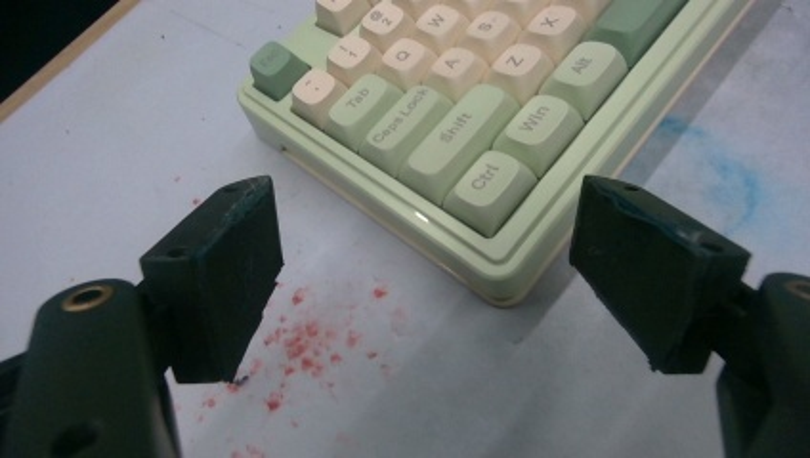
How wide is the Ctrl key near column 499, row 180, so I know how far to open the claw? Use a full sentence. -> The Ctrl key near column 499, row 180 is approximately 2.2 cm in width.
How far away from the viewer does the keyboard sit? Tell me briefly. -> From the lens, the keyboard is about 13.5 cm away.
how far is it the keyboard near column 447, row 105 to the Ctrl key near column 499, row 180
Use a full sentence. -> Going straight from the keyboard near column 447, row 105 to the Ctrl key near column 499, row 180 covers 3.6 cm.
